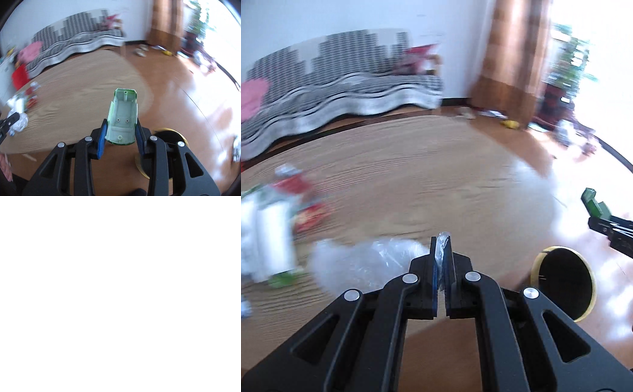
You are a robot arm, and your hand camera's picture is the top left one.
<question>The floor at <188, 93> — depth? A rough figure will do. Write numbers in words.</question>
<answer>thirty-two inches</answer>
<question>The point at <51, 73> — depth? A rough figure will do. Write numbers in words.</question>
<answer>seventeen inches</answer>
<question>The point at <187, 65> — depth? A rough figure will do. Write numbers in words.</question>
<answer>forty-nine inches</answer>
<question>The point at <103, 22> — depth? A rough figure will do. Write numbers in words.</question>
<answer>thirty-eight inches</answer>
<question>The point at <84, 106> — depth? A rough figure will do. Write numbers in words.</question>
<answer>ten inches</answer>
<question>The point at <101, 60> — depth? A rough figure will do. Write numbers in words.</question>
<answer>seventeen inches</answer>
<question>How far does the camera sit from the point at <108, 128>? A rough figure will do. Write numbers in words.</question>
<answer>four inches</answer>
